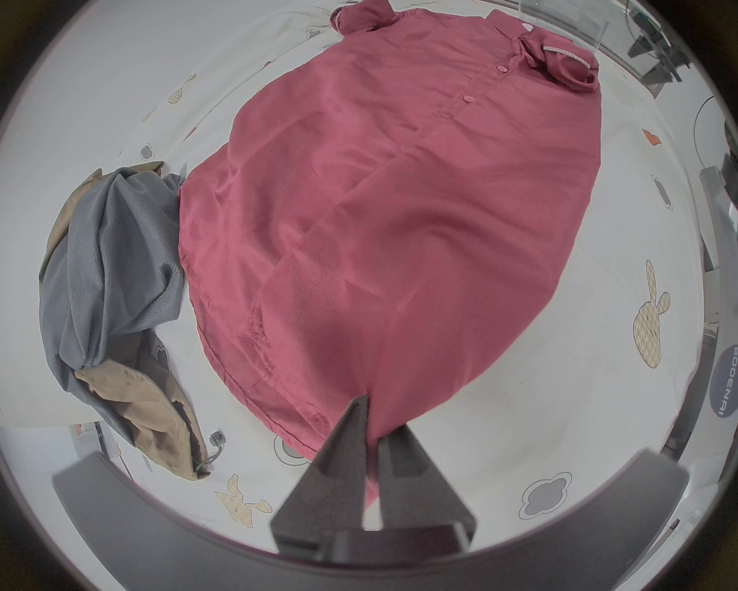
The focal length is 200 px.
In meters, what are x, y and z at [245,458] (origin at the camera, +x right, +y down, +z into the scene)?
(-0.101, 0.133, 0.119)

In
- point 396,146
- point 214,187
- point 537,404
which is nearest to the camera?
point 537,404

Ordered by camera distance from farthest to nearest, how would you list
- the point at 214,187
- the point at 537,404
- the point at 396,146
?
the point at 214,187 → the point at 396,146 → the point at 537,404

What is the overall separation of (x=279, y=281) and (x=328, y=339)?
0.045m

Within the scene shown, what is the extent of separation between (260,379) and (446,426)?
11.7cm

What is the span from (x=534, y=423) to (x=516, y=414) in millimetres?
15

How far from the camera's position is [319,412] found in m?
0.105

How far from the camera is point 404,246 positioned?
0.113m

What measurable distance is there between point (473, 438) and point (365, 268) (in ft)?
0.383

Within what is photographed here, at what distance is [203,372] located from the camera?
136 millimetres

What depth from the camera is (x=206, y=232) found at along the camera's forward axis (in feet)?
0.446

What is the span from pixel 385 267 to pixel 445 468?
4.96 inches

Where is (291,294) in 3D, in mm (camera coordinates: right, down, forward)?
(-45, -1, 112)

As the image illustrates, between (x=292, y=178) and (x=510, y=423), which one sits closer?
(x=510, y=423)

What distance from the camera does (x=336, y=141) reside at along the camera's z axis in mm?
131

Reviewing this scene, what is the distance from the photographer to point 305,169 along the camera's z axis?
0.132 meters

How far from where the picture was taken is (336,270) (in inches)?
4.52

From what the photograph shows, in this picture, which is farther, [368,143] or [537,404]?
[368,143]

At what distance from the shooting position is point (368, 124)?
5.05 inches

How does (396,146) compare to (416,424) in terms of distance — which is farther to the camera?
(396,146)

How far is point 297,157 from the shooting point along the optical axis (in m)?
0.134

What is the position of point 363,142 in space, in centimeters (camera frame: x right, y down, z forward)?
(-0.4, -11.4, 12.6)

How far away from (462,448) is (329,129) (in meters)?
0.246
